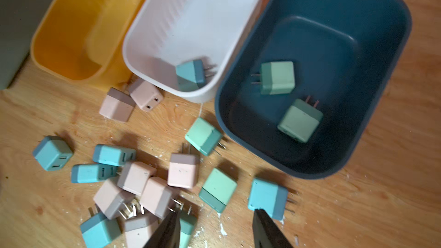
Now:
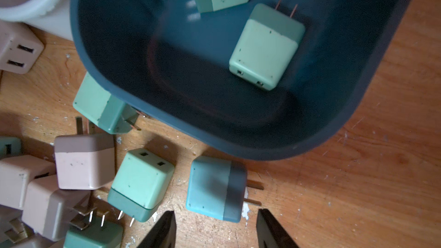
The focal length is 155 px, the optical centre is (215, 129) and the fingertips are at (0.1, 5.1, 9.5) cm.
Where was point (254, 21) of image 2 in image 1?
[295, 107]
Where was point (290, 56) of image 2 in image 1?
[315, 127]
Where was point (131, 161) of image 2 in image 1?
[217, 173]
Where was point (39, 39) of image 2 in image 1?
[162, 94]
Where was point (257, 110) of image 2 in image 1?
[292, 153]
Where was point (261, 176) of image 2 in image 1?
[293, 195]
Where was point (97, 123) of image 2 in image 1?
[198, 148]
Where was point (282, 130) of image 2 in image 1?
[310, 167]
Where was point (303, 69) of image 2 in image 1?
[320, 134]
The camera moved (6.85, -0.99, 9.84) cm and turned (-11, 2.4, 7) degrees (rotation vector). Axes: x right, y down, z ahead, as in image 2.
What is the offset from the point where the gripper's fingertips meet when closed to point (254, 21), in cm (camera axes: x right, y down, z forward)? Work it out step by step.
Same point in image 1: (295, 107)
Lens distortion: small, but non-square pixels can throw off triangulation
Estimated depth ~ 11.2 cm
Right of the camera ~ 2.8 cm
Down from the camera ~ -7.3 cm
Offset = (right, down, depth) - fingertips = (2.8, -7.3, 11.2) - (0.1, 5.1, 9.5) = (2.7, -12.4, 1.7) cm
Would the fingertips close on that exact spot? no
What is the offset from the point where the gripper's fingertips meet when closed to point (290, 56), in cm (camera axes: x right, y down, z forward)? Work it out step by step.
Same point in image 1: (315, 127)
Lens distortion: small, but non-square pixels can throw off triangulation
Estimated depth ~ 11.1 cm
Right of the camera ~ 5.3 cm
Down from the camera ~ -4.9 cm
Offset = (right, down, depth) - fingertips = (5.3, -4.9, 11.1) - (0.1, 5.1, 9.5) = (5.2, -10.0, 1.6) cm
Would the fingertips close on that exact spot? no
